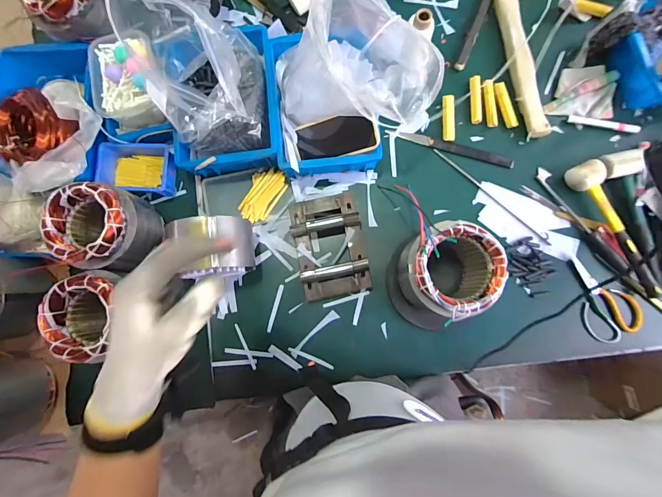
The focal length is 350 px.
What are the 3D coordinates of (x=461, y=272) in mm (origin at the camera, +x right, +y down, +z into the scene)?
(260, 47, 702)

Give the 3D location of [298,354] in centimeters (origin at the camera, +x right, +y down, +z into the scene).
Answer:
(-6.6, 21.5, 71.2)

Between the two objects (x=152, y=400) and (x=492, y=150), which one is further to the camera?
(x=492, y=150)

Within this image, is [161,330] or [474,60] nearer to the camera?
[161,330]

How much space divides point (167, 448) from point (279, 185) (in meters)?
1.27

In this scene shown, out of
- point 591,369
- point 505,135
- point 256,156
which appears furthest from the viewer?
point 591,369

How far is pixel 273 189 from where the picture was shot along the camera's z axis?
2.440ft

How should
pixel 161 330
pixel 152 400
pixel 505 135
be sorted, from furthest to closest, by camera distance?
pixel 505 135 > pixel 152 400 > pixel 161 330

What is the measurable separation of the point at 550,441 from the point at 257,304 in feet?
1.83

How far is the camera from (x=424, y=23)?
61.3cm

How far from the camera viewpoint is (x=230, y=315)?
72.2 centimetres

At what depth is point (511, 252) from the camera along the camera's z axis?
71.6cm

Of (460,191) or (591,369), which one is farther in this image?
(591,369)

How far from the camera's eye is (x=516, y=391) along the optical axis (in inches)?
58.06

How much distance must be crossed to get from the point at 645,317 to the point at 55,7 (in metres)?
1.30

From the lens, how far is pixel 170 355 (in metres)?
0.26

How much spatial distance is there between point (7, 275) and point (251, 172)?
1.577 ft

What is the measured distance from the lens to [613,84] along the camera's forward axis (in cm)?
74.8

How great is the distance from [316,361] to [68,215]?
0.52 m

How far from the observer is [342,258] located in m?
0.73

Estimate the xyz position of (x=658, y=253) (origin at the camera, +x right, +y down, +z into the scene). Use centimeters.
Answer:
(64.7, 0.9, 69.5)

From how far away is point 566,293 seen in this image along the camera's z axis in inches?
27.51

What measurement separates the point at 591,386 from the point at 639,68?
1.30 m
